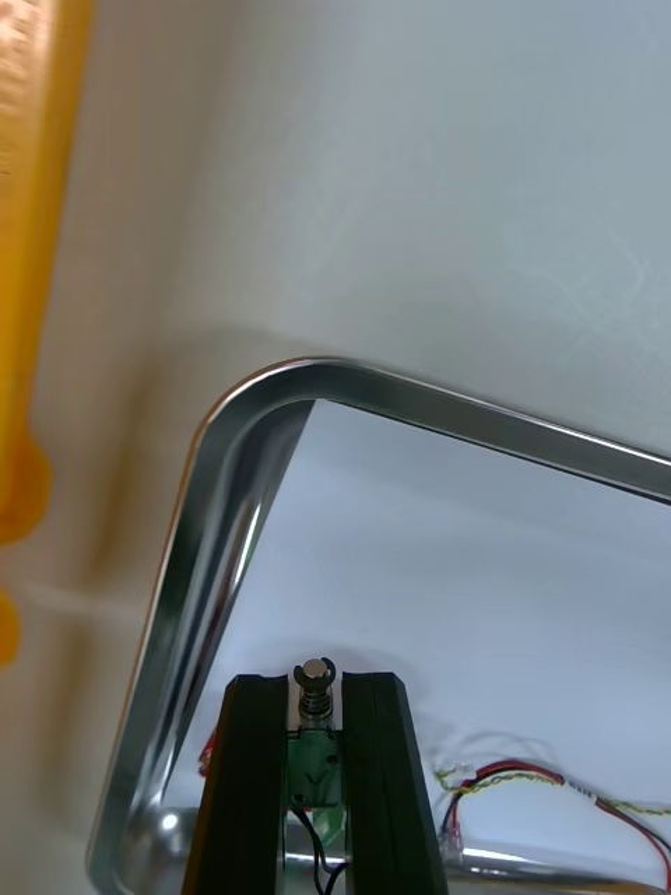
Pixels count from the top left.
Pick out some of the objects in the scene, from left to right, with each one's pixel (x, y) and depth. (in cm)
1. silver metal tray: [239, 456], 16.6 cm
2. red and black wire: [449, 824], 27.3 cm
3. white paper sheet: [522, 609], 22.5 cm

